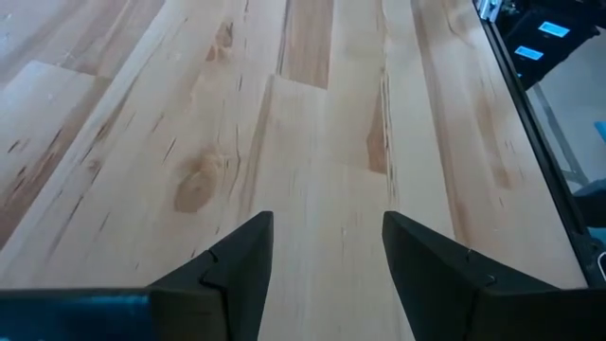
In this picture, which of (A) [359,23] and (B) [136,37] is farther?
(A) [359,23]

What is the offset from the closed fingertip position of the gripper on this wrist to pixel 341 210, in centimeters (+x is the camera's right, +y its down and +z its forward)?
(1.0, 0.3, 6.6)

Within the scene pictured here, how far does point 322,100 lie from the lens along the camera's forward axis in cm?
22.0

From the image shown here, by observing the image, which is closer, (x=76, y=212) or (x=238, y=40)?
(x=76, y=212)

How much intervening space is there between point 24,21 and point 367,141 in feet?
0.748

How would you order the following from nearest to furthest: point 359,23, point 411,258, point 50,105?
point 411,258 → point 50,105 → point 359,23

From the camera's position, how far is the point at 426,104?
25.0 centimetres

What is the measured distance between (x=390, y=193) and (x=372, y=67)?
0.395 ft

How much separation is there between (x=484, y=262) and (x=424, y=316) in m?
0.022

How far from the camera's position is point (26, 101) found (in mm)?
160

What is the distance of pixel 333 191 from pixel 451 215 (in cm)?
8.0

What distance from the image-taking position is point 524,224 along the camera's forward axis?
0.684ft

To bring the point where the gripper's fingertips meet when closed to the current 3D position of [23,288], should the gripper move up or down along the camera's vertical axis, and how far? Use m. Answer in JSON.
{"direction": "down", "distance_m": 0.027}

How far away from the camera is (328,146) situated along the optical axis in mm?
199

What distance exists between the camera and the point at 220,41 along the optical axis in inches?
8.84

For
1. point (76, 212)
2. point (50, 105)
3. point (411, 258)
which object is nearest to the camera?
point (411, 258)

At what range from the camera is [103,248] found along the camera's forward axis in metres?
0.133

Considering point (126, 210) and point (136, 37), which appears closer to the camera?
point (126, 210)

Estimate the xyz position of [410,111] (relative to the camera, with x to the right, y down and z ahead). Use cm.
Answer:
(8.2, -4.8, 24.0)

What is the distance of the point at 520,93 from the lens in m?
0.300

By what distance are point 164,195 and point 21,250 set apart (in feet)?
0.190

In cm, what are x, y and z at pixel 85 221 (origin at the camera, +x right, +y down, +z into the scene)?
(-9.9, 2.2, 13.7)

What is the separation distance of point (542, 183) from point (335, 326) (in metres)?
0.205

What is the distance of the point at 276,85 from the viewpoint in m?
0.216

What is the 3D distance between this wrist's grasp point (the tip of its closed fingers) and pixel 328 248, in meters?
0.056

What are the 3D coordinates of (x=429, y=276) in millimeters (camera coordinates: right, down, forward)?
(31, 25, 75)

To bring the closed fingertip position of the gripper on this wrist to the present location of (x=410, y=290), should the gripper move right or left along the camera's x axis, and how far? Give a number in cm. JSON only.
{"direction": "right", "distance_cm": 1.9}
